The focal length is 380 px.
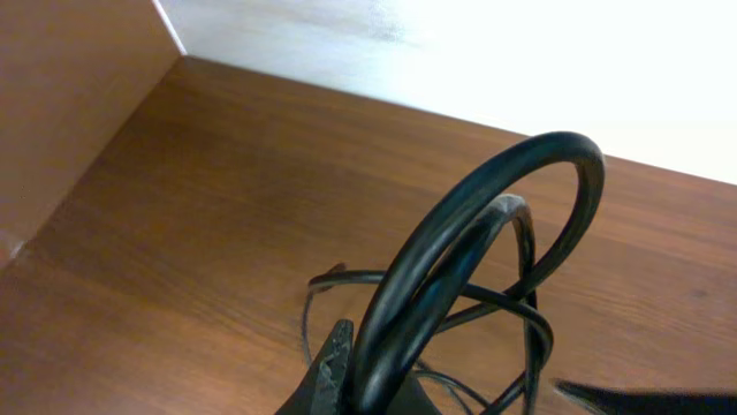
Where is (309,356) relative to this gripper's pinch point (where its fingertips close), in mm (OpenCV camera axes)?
(-72, 144, 351)

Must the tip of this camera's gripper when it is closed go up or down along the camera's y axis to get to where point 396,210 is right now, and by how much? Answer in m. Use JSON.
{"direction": "up", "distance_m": 0.031}

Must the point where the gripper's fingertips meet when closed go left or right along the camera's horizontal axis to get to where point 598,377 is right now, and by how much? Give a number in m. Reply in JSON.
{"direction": "right", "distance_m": 0.266}

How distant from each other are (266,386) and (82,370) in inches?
8.92

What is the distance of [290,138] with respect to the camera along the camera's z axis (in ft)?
2.00

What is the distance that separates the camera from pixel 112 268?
50.6cm

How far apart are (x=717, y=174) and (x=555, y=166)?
0.758 ft

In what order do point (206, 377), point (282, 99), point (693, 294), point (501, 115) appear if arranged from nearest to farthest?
1. point (206, 377)
2. point (693, 294)
3. point (501, 115)
4. point (282, 99)

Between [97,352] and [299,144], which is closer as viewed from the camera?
[97,352]

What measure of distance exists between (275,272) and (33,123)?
0.38m

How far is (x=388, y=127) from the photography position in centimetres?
61.5

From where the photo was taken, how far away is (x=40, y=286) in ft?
1.62

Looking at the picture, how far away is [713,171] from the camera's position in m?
0.54

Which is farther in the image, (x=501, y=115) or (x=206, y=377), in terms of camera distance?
(x=501, y=115)

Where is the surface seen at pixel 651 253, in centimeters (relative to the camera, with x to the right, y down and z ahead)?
(38.1, 6.0, 50.1)

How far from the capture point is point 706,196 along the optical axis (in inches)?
21.30

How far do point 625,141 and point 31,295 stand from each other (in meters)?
0.86

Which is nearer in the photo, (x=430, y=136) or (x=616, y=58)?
(x=616, y=58)

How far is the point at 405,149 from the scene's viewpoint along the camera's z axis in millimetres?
593

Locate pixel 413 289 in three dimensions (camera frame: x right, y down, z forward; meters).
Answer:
(0.008, 0.016, 0.071)

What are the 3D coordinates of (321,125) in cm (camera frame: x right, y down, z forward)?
(-8.0, -13.8, 62.0)

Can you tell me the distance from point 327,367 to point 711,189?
2.304 feet

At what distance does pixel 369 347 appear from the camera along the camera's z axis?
70 millimetres

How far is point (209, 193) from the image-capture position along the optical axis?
561 millimetres

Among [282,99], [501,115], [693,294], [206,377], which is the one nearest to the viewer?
[206,377]

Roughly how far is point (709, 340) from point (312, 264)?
498 mm

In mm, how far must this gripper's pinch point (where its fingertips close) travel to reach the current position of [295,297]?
406
